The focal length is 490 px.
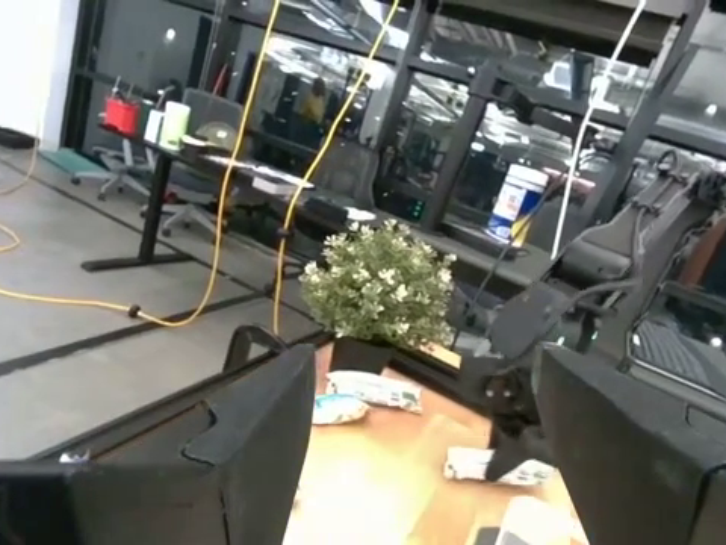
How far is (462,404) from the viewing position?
2.337ft

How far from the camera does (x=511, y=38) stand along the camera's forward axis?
3057 mm

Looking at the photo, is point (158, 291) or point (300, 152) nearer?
point (158, 291)

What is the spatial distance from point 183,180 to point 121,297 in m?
1.805

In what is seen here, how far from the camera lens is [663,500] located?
65 millimetres

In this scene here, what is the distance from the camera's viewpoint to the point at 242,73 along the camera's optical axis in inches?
163.24

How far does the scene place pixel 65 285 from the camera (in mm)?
2582

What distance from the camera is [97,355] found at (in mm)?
2081

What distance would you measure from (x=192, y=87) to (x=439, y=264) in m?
4.435

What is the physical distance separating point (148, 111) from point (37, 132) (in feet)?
10.612

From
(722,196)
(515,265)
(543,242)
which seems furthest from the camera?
(543,242)

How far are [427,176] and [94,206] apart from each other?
2.652 metres

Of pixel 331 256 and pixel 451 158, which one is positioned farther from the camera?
pixel 451 158

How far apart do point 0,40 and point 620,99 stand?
5111 millimetres

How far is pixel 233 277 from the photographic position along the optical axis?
3443 mm

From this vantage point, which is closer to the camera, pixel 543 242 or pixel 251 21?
pixel 543 242

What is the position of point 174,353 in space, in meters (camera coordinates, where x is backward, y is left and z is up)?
(-2.283, 0.877, -0.378)

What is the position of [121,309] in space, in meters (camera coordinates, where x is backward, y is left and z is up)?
(-2.523, 1.241, -0.191)

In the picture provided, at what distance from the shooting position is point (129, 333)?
231.9 centimetres

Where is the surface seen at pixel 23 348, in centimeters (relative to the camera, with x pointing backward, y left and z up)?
(-197.3, 137.1, -30.9)

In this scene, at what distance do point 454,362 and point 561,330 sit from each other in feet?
1.366

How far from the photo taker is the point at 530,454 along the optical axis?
45.5 cm

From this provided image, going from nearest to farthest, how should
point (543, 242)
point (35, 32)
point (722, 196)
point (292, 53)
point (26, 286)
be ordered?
point (722, 196) < point (543, 242) < point (26, 286) < point (292, 53) < point (35, 32)
